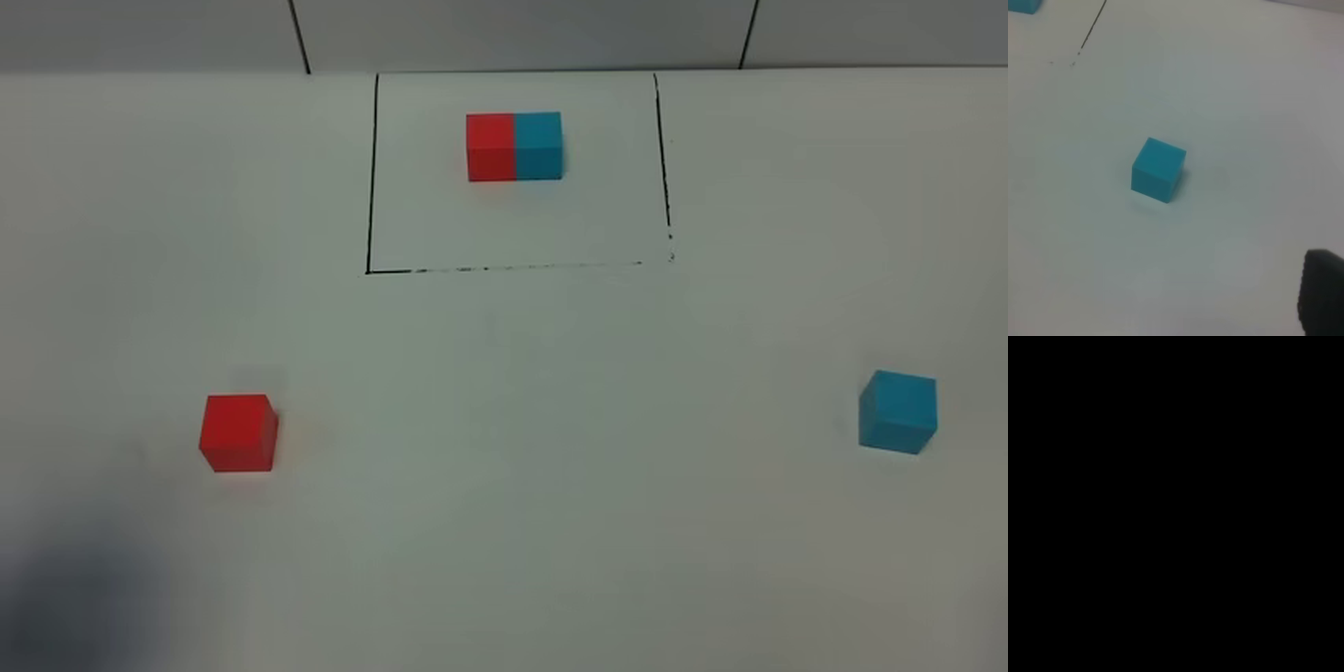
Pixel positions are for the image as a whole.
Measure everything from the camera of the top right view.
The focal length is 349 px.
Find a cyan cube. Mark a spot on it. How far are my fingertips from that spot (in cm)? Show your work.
Where the fingertips would meet: at (1139, 274), depth: about 11.6 cm
Cyan cube: at (1159, 169), depth: about 38.6 cm
Forward = object depth - fingertip depth = 38.6 - 11.6 = 27.0 cm
Right of the fingertips: about 3.2 cm
Down from the fingertips: about -2.4 cm
Distance = sqrt(forward^2 + right^2 + down^2) = sqrt(27.0^2 + 3.2^2 + (-2.4)^2) = 27.3 cm
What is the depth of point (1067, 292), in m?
0.346
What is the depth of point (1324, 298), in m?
0.095
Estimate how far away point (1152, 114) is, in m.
0.501
